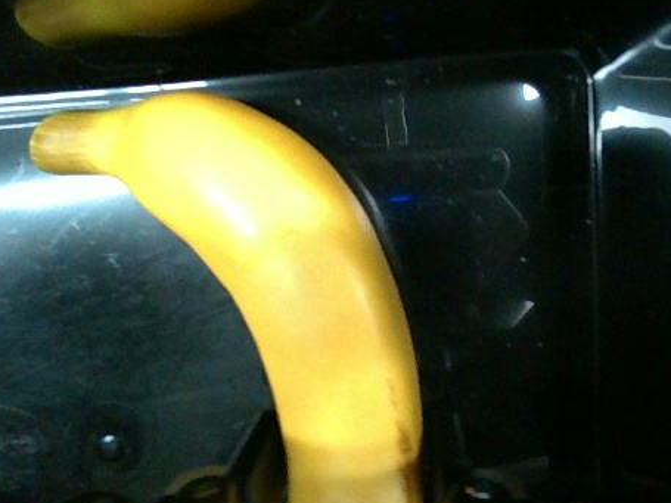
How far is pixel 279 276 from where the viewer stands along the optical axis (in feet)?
0.409

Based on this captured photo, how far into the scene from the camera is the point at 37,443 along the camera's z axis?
187mm

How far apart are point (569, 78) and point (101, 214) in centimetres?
13.9

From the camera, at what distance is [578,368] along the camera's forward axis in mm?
158

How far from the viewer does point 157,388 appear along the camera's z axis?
0.179m

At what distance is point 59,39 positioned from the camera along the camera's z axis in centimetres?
13.2

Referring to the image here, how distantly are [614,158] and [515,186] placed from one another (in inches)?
1.05

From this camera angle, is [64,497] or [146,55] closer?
[146,55]

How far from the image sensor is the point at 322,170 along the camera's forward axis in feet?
0.429

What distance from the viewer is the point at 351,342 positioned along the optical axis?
126 mm

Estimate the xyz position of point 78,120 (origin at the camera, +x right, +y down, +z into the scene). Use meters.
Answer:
(-0.066, -0.034, 0.155)

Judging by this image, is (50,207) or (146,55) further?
(50,207)

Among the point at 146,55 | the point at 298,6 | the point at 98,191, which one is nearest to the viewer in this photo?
the point at 298,6

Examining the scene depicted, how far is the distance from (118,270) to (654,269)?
0.483 feet

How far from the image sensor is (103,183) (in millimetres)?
172

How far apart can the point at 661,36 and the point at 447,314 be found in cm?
8.8

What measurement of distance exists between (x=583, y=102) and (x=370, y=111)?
58 millimetres

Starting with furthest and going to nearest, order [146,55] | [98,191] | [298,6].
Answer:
[98,191], [146,55], [298,6]

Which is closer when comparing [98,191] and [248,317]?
[248,317]

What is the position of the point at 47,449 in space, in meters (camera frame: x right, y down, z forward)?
(-0.089, 0.062, 0.187)

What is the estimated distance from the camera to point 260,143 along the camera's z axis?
0.130 meters

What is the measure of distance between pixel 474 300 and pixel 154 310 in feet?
0.309

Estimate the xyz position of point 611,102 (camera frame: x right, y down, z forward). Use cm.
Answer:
(7.2, -3.9, 14.2)
